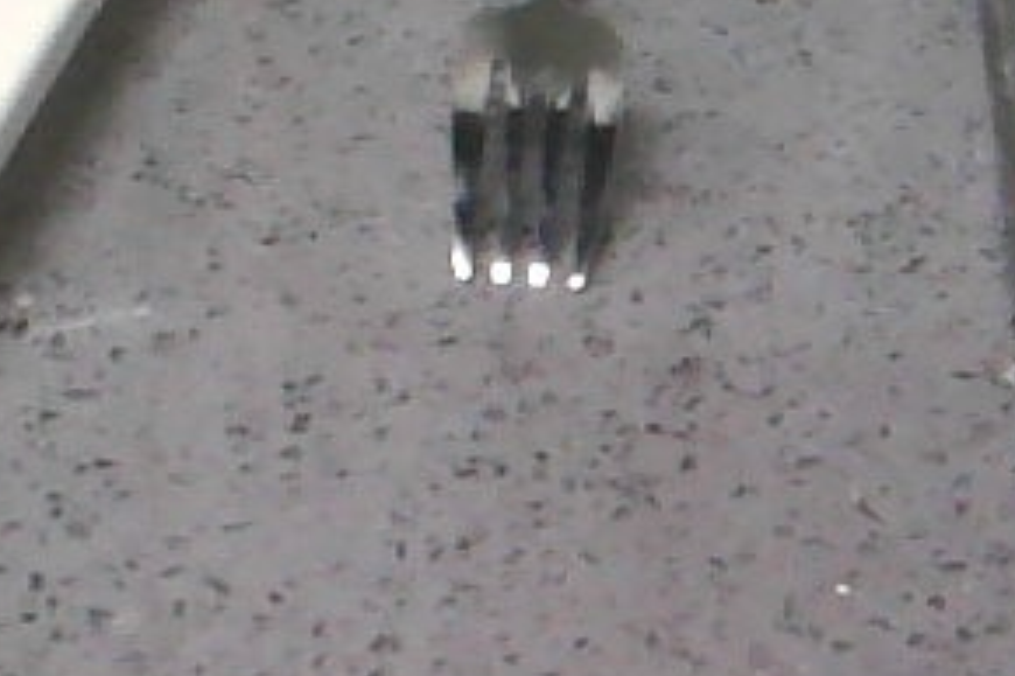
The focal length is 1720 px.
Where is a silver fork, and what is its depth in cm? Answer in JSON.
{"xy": [540, 61], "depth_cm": 23.2}
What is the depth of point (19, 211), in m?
0.220
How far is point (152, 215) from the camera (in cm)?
22.3
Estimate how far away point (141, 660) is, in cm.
16.6
